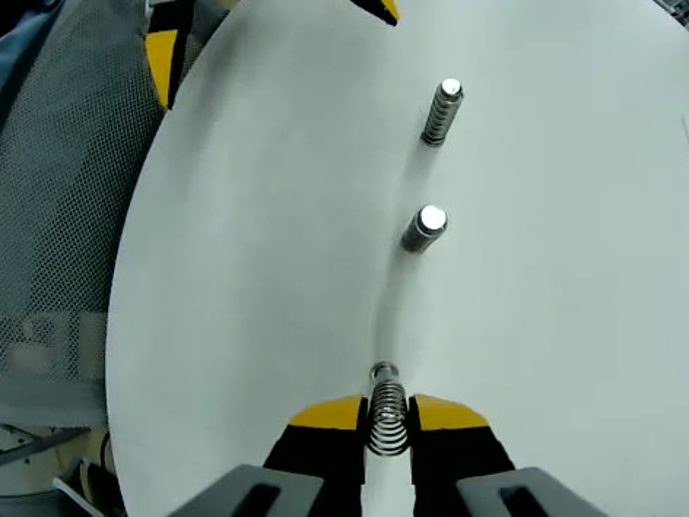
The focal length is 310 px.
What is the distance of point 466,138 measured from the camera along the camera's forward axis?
195 millimetres

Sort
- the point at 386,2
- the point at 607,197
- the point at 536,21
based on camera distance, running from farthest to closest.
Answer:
the point at 536,21 > the point at 607,197 > the point at 386,2

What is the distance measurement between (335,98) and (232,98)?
0.087 m

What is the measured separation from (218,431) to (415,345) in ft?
0.509

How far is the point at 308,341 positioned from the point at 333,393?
0.037 m

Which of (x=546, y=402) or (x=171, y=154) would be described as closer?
(x=546, y=402)

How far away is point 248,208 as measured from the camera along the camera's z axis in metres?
0.202

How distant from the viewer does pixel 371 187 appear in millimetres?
196

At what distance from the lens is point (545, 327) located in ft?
0.567

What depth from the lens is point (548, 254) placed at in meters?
0.179

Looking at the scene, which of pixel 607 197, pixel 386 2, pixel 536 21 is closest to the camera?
pixel 386 2

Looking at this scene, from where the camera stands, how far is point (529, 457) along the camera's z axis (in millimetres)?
160

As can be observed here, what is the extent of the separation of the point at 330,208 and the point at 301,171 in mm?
34

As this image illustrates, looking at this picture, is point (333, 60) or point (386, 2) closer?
point (386, 2)

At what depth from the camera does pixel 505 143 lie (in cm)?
19.2

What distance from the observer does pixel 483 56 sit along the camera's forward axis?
0.672ft

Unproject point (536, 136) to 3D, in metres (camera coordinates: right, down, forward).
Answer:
(0.146, -0.096, 0.191)

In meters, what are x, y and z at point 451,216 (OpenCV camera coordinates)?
(0.069, -0.027, 0.189)

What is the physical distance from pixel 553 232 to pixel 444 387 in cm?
13.3

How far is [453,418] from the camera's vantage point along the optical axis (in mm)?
82

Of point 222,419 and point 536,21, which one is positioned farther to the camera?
point 536,21

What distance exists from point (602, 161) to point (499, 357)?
190 millimetres

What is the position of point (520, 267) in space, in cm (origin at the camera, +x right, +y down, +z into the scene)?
(11.6, 0.7, 18.0)
